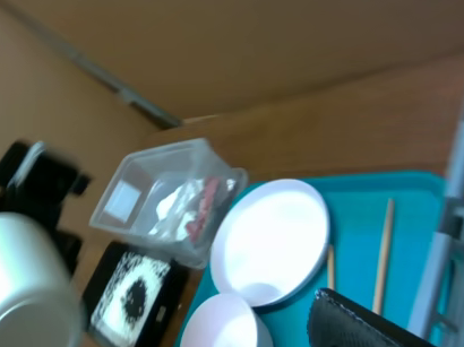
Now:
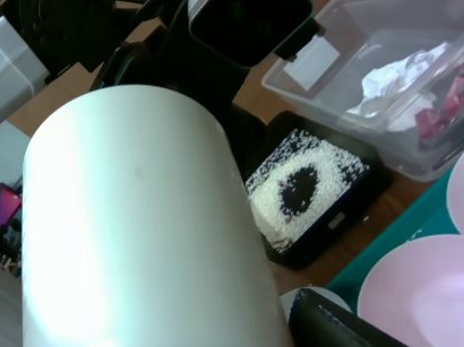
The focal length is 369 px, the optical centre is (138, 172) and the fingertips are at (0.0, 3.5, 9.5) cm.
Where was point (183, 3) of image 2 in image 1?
[12, 179]
